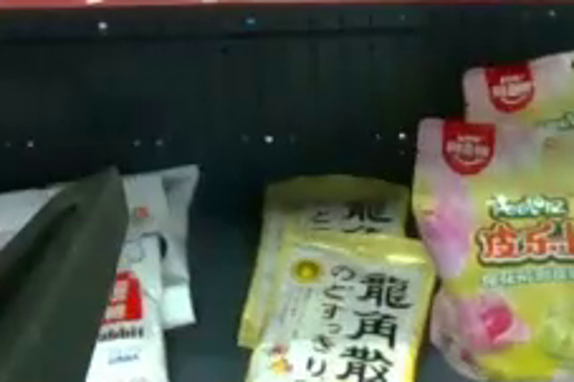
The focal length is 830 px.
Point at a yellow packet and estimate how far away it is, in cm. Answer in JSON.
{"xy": [342, 342], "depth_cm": 63.9}
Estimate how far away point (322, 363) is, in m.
0.627
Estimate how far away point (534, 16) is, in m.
0.677
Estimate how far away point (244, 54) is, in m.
0.701
